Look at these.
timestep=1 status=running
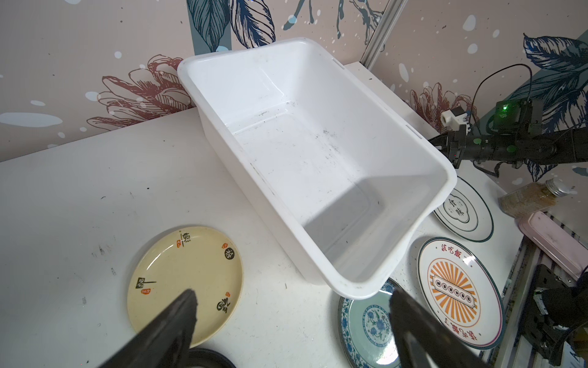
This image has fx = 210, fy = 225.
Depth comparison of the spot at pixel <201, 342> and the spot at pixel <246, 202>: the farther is the spot at pixel <246, 202>.
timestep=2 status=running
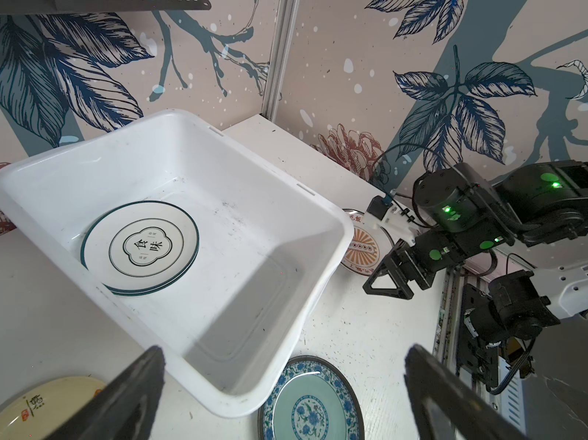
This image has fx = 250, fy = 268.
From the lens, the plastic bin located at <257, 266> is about 0.483 metres away.
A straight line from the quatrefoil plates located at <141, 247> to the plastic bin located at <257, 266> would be 0.209 metres long.
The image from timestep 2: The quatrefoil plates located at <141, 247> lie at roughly 0.427 metres from the camera.
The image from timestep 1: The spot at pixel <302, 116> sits 0.548 metres from the camera.
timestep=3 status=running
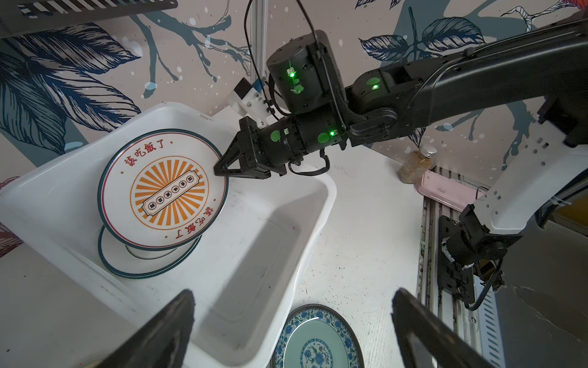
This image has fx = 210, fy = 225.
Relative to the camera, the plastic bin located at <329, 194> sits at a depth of 0.370 metres.
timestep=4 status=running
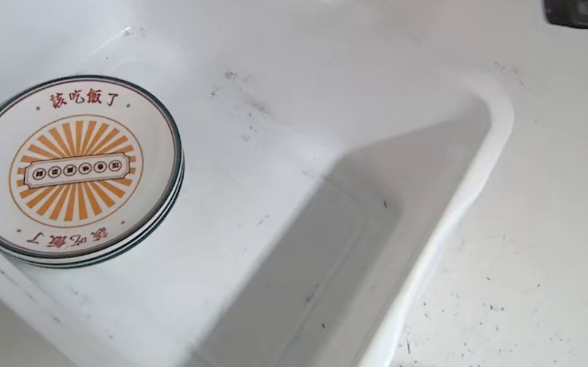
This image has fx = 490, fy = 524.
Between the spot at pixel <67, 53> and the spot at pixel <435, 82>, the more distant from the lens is the spot at pixel <67, 53>.
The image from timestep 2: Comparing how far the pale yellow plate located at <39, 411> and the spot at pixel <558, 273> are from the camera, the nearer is the pale yellow plate located at <39, 411>.
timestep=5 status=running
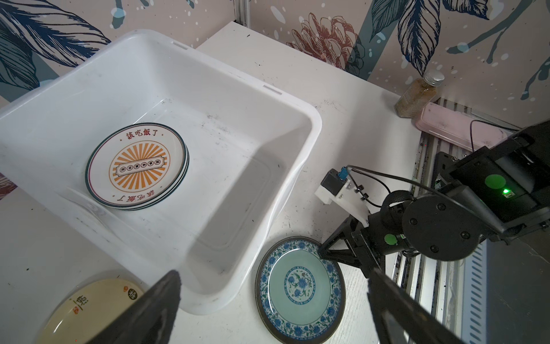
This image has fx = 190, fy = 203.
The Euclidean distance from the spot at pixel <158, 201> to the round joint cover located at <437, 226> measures 0.415 metres.
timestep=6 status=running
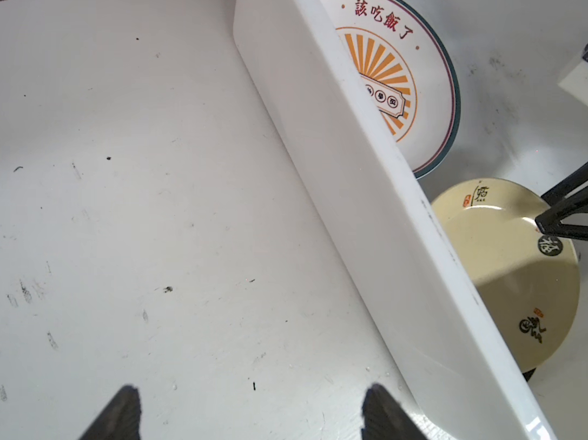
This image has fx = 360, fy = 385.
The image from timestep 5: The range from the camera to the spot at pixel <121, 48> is 0.376 metres.
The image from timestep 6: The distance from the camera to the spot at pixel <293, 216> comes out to 0.317 metres.
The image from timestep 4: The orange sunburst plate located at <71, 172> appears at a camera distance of 0.436 metres.
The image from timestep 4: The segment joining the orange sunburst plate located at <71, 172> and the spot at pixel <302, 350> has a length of 0.248 metres.
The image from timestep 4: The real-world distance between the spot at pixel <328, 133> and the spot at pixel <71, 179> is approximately 0.242 metres.
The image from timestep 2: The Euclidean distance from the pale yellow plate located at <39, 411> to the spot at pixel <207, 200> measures 0.381 metres.
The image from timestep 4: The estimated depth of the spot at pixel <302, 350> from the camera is 0.404 metres.
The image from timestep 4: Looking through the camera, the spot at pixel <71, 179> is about 0.433 metres away.
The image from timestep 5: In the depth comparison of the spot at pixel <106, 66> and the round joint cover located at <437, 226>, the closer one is the round joint cover located at <437, 226>.
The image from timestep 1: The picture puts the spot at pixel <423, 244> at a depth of 0.429 metres.
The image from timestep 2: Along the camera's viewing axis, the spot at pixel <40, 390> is 0.289 metres out.
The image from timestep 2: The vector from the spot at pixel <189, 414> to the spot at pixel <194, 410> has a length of 0.008 metres.
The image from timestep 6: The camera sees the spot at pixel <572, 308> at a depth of 0.337 metres.
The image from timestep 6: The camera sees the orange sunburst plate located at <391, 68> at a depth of 0.348 metres.
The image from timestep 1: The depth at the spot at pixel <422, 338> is 0.072 metres.
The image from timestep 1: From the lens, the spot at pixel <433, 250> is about 0.438 metres away.
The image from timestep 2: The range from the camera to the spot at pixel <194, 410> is 0.329 metres.
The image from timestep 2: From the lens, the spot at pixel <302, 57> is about 0.737 metres away.
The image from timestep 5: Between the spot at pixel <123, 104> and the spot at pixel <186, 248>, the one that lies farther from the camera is the spot at pixel <123, 104>.
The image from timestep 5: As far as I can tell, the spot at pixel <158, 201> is 0.364 metres from the camera.
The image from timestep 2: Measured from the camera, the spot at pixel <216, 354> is 0.374 metres away.
